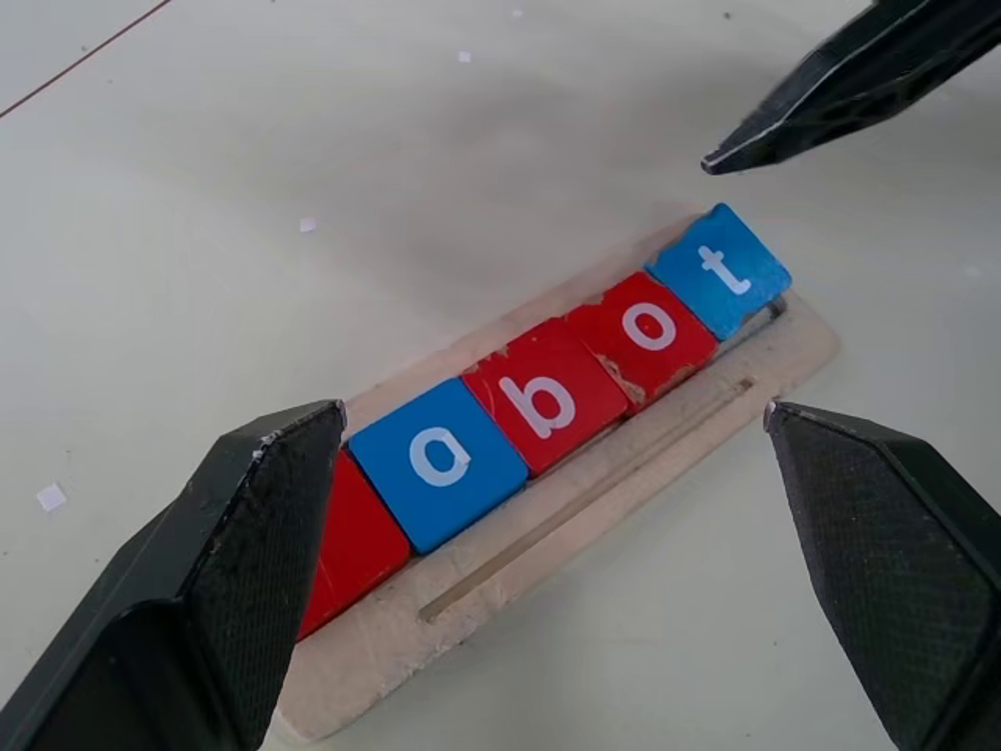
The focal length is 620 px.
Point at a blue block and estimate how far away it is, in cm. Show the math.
Location: (435, 457)
Edge pixels: (403, 407), (478, 517)
Size in pixels = √((478 - 403)² + (517 - 407)²) = 133 px
True size ≈ 3.2 cm
Distance from the camera = focal length × true size / size in pixels = 620 × 3.2 / 133 = 14.9 cm
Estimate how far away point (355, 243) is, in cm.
18.2
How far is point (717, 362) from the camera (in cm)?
17.0
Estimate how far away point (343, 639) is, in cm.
12.7
